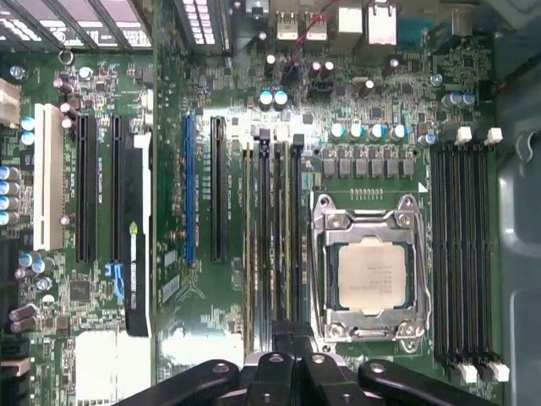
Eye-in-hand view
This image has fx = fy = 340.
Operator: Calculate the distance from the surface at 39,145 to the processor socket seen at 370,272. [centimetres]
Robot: about 21.3 centimetres
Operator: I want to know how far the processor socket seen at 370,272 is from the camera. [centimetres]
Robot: about 21.0 centimetres
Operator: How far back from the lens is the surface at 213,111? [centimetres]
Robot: about 21.5 centimetres
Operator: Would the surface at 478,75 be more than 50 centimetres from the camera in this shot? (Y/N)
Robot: N
